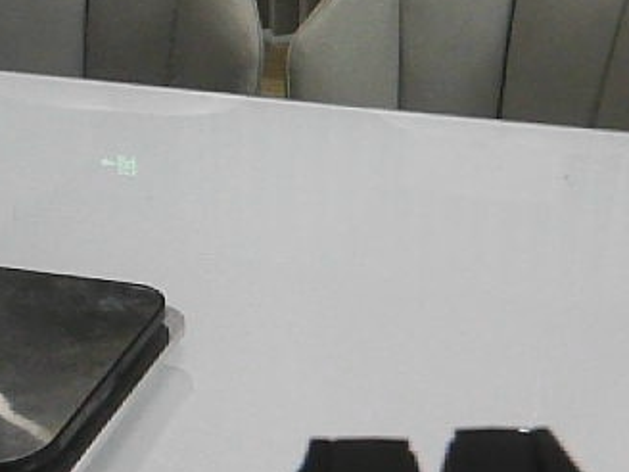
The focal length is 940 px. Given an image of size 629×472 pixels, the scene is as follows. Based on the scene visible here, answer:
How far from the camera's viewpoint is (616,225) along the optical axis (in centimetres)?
65.2

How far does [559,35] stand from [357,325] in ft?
2.268

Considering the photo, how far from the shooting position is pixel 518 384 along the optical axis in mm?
471

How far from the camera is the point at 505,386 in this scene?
0.469 metres

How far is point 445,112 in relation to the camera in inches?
45.30

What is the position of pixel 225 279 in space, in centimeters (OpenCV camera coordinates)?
(-5.3, 2.6, 57.1)

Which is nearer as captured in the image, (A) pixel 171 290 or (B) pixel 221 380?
(B) pixel 221 380

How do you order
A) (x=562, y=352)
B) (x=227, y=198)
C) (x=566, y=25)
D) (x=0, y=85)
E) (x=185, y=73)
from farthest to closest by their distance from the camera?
1. (x=185, y=73)
2. (x=566, y=25)
3. (x=0, y=85)
4. (x=227, y=198)
5. (x=562, y=352)

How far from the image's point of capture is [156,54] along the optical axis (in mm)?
1194

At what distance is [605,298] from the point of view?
1.819 ft

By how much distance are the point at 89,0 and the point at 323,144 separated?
1.863 ft

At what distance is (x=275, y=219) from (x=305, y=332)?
0.155 meters

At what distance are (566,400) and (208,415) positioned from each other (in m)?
0.174

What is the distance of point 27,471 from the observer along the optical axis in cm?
35.8

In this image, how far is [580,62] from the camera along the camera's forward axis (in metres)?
1.082

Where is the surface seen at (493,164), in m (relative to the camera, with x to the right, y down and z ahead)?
(0.146, -0.059, 0.760)

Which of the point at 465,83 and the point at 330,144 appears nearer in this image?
the point at 330,144

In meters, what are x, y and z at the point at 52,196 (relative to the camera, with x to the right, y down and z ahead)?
(-0.181, -0.027, 0.682)

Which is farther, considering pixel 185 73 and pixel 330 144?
pixel 185 73

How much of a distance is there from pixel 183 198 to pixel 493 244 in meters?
0.223

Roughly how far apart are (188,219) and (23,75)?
1.276 feet

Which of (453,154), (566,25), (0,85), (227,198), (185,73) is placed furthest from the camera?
(185,73)

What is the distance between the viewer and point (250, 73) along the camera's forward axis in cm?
109.7
